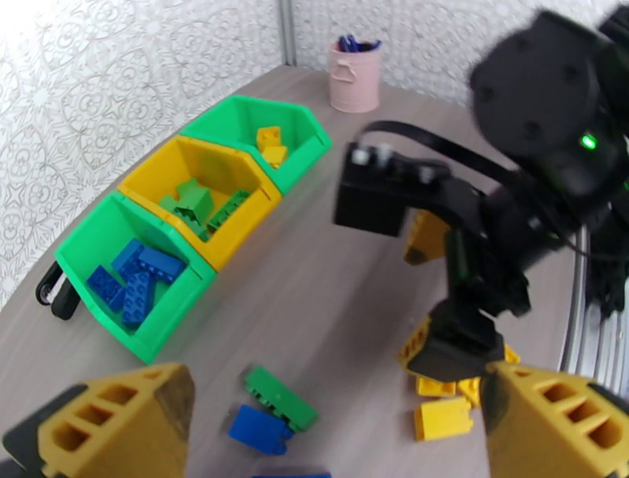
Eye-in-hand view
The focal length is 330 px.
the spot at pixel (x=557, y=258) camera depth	34 centimeters
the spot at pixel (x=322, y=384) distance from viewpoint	27 centimeters
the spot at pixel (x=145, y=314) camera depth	30 centimeters
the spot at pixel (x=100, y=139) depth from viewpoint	45 centimeters
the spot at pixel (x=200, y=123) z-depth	43 centimeters
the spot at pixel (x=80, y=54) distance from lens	34 centimeters
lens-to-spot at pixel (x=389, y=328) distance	30 centimeters
